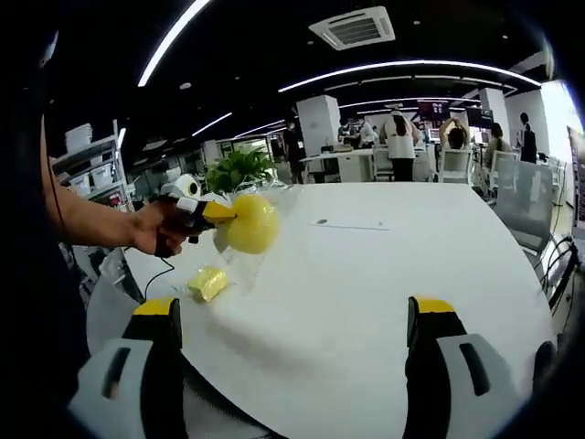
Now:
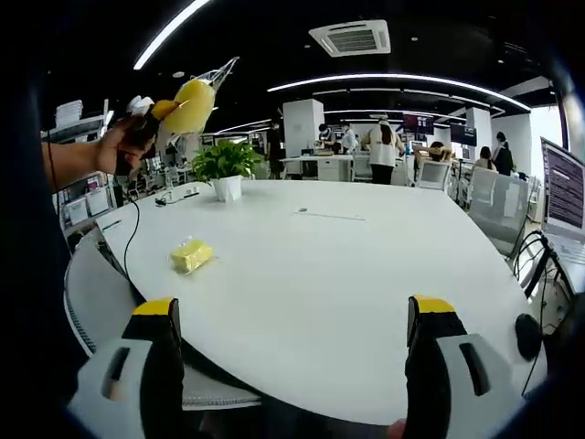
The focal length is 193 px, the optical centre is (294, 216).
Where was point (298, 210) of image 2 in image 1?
[317, 222]
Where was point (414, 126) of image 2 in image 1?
[430, 113]
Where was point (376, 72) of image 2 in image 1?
[384, 61]
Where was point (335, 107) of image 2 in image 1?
[348, 101]
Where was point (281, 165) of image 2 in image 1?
[302, 165]
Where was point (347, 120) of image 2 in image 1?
[364, 112]
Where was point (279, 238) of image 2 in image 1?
[297, 258]
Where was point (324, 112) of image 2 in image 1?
[339, 107]
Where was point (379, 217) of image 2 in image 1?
[402, 224]
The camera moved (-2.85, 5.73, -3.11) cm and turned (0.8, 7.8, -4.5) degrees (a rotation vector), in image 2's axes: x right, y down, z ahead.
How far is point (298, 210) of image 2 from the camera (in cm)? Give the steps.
Match in image 1: (317, 222)
Lens distortion: small
Without the rotation = (317, 222) rotated by (-0.8, -7.8, 4.5) degrees = (290, 225)
Disparity in y = 225 - 210 = 15 px
Pixels from centre = 225 - 216 = 9 px
Depth = (focal length * move down - pixels from centre * move ahead) / disparity = (193 * 5.73 - 9 * (-3.11)) / 15 = (1105.89 - (-27.99)) / 15 = 1133.88 / 15 = 75.6 cm
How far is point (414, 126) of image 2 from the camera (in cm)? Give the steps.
Match in image 1: (430, 113)
Lens distortion: too large to triangulate
Depth by eye: about 250.3 cm
